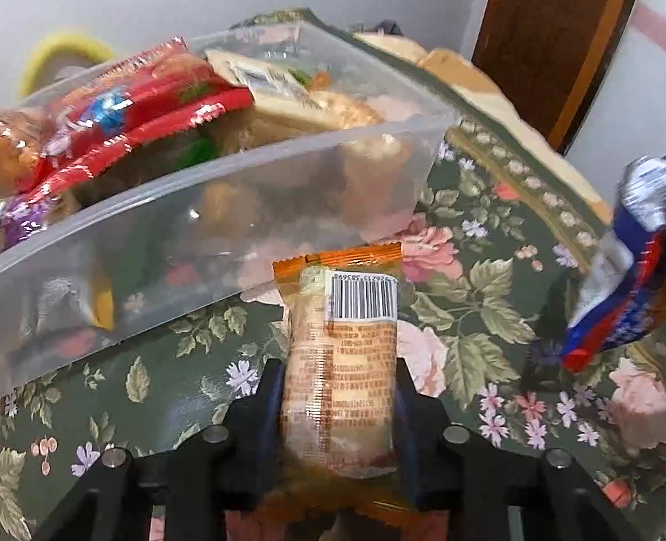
how far between the orange cracker pack at (338, 362) and the surface at (425, 493)
[cm] A rough figure will do. Reply in plain English. It's about 5 cm.
Is the surface at (257, 112) farther from the camera than the surface at (425, 493), or is it the other way around? Reply in plain English. Looks like the surface at (257, 112).
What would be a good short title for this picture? Gripper and snacks on a floral cloth
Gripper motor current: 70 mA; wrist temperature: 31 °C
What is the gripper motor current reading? 70 mA
Would you say the orange cracker pack at (338, 362) sits under 5 cm away from the camera? No
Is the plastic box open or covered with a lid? The box is open at the top.
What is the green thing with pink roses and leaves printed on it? It is a floral cloth covering the surface.
Tell me the distance between the camera and the surface at (544, 284). [cm] A rough figure will do. Reply in plain English. The surface at (544, 284) sits about 16 cm away.
